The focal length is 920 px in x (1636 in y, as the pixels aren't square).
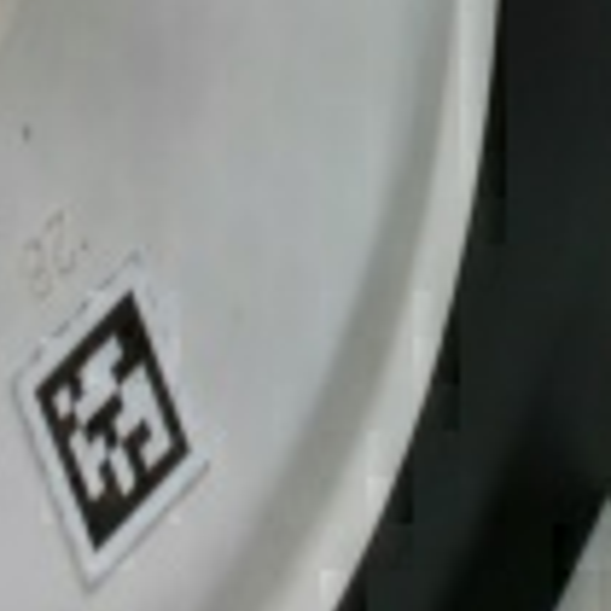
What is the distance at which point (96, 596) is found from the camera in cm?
17.7

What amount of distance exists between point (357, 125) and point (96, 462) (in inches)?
2.32

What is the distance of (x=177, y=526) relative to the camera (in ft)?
0.577

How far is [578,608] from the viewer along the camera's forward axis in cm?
16.4

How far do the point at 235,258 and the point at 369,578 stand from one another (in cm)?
4.3

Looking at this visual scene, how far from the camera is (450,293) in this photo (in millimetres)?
170

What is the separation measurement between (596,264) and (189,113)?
78 millimetres

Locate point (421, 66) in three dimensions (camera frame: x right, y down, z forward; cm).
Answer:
(2.1, -2.5, 16.6)

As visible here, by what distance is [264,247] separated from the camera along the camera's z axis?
170 millimetres

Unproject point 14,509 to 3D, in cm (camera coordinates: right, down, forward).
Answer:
(-5.2, 2.1, 17.6)

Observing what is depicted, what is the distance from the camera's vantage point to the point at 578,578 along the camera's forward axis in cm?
16.7

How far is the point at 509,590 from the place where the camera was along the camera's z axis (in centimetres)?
17.8

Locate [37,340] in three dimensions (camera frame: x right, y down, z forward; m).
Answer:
(-0.047, 0.003, 0.173)

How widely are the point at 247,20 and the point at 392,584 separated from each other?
66mm

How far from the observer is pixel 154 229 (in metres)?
0.171

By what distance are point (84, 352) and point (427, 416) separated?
6.3 centimetres

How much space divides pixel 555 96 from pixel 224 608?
0.083 meters

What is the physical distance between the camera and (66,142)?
0.169 m
